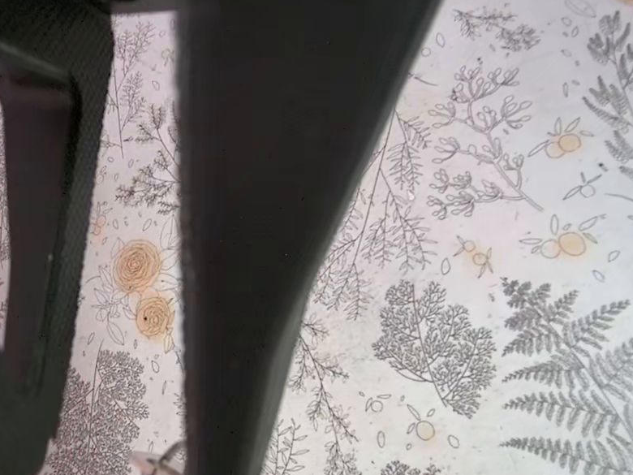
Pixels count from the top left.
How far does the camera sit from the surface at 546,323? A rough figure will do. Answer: 0.33 m
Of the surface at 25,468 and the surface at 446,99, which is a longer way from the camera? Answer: the surface at 446,99
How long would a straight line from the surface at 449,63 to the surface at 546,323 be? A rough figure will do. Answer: 0.17 m
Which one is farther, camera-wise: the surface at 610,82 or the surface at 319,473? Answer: the surface at 610,82
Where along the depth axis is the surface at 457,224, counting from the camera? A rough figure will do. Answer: 0.36 m
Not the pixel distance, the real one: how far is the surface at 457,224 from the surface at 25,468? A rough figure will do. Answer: 0.31 m
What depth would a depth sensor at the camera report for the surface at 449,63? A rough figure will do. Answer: 0.40 m
